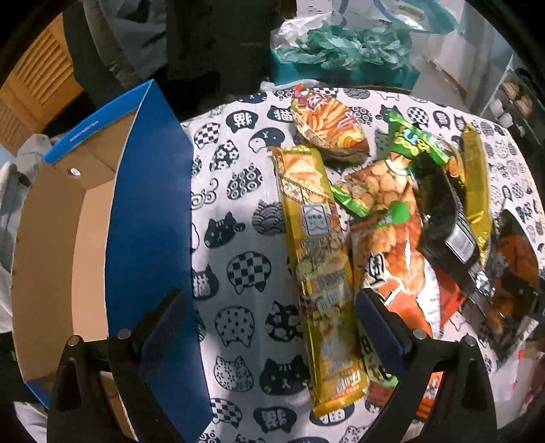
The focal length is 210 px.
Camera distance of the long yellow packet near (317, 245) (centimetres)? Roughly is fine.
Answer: Close to 14 cm.
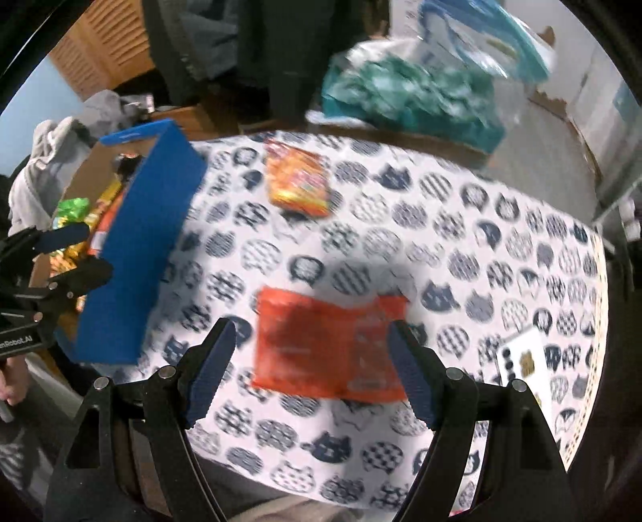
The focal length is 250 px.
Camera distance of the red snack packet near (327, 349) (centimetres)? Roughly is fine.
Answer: Close to 21 cm.
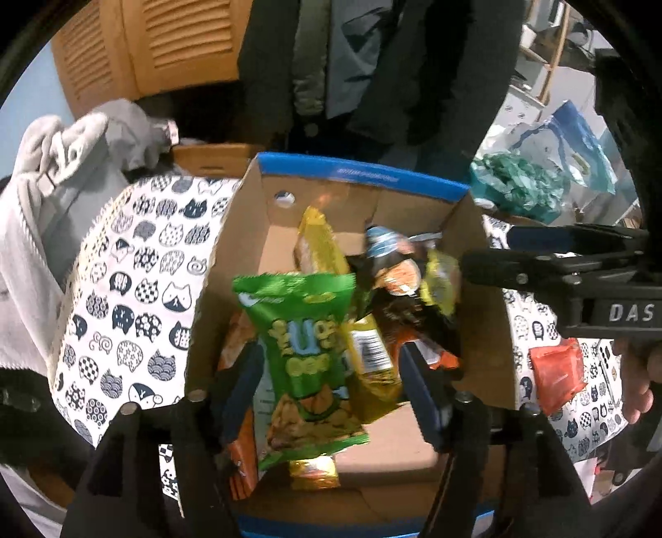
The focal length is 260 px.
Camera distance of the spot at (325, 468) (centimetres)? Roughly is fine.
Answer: Close to 17 cm.
